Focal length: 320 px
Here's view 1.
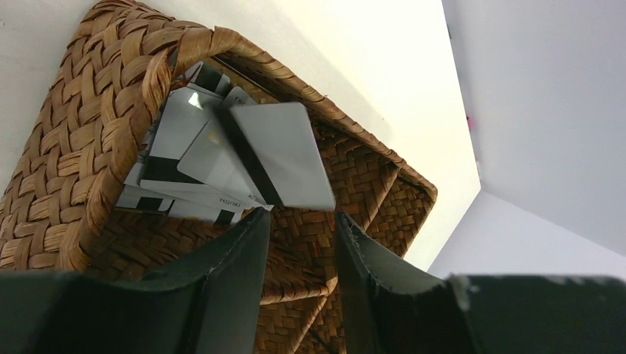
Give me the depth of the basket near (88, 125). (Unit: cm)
9.8
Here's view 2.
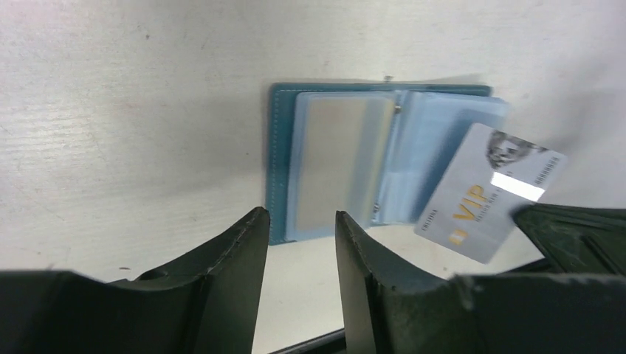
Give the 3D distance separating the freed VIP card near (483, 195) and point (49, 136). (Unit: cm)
23.3
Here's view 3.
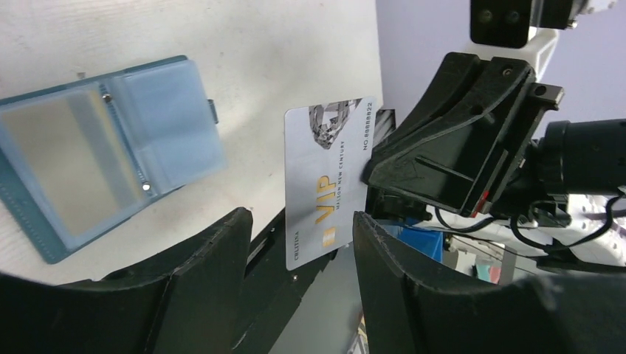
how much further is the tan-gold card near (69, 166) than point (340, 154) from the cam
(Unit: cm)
4.8
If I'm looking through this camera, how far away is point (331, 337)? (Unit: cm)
57.3
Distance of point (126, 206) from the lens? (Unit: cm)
24.0
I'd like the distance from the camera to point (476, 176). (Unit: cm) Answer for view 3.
20.0
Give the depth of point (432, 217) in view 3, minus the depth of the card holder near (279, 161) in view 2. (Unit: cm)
29.5
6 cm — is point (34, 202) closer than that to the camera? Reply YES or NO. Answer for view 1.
NO
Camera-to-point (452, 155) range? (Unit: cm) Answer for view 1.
49.2
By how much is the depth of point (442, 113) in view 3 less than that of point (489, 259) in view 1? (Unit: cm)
52.5
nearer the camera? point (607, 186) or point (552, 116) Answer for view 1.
point (552, 116)
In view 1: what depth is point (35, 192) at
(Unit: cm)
10.6
